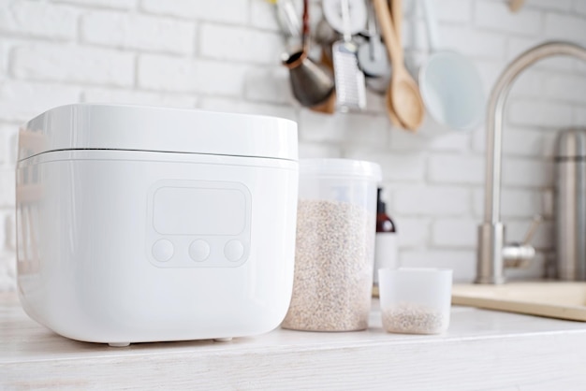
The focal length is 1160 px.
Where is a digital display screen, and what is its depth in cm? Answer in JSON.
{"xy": [199, 210], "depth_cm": 101.9}
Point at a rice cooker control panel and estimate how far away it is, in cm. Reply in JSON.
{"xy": [198, 224], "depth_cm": 101.9}
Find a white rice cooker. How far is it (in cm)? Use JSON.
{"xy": [156, 222], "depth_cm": 100.3}
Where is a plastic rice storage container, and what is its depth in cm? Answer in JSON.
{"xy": [334, 245], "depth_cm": 118.0}
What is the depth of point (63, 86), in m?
1.642
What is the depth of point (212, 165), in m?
1.022
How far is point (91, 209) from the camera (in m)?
0.982
